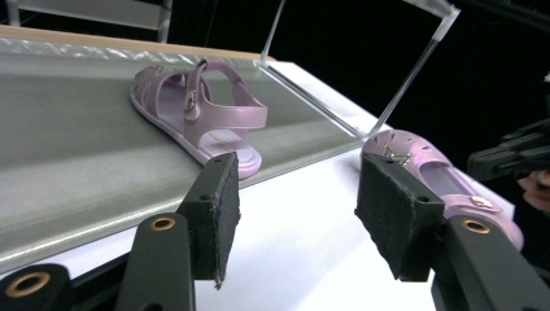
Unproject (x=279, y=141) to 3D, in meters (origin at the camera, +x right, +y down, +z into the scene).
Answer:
(0.005, -0.016, 0.331)

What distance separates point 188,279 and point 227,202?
0.117 feet

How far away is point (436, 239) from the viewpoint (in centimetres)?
7.0

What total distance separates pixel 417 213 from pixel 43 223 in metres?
0.189

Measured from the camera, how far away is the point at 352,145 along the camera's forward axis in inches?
15.44

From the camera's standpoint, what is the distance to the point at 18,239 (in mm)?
145

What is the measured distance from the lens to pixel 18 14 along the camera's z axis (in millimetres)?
1347

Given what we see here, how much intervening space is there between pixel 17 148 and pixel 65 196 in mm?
56

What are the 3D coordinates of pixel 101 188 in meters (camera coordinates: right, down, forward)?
(-0.118, 0.022, 0.191)

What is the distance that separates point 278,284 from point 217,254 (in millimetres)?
128

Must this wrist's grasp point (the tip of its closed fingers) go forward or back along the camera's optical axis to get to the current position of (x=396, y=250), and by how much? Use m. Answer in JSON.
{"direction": "back", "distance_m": 0.034}

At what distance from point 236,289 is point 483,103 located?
1.221 m

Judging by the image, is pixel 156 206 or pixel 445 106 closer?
pixel 156 206

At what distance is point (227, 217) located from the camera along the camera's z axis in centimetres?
8.5

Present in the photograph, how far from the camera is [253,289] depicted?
0.177 m

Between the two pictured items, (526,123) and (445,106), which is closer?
(526,123)

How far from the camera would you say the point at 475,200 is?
25.2cm

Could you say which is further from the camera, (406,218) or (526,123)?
(526,123)

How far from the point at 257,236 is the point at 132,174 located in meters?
0.105

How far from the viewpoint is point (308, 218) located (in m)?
0.248

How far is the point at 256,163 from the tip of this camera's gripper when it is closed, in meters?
0.132

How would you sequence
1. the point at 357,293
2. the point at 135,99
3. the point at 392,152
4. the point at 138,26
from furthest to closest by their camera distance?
1. the point at 138,26
2. the point at 392,152
3. the point at 135,99
4. the point at 357,293

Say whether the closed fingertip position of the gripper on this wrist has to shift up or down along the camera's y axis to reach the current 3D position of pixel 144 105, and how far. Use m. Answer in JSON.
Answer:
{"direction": "up", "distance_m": 0.055}

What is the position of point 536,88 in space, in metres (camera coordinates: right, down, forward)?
(0.889, -0.228, 0.951)

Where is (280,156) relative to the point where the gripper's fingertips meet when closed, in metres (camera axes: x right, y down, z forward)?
(-0.003, -0.007, 0.192)

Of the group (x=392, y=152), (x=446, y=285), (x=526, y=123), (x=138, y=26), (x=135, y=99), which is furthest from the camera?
(x=138, y=26)

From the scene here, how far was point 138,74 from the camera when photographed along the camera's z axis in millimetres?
286
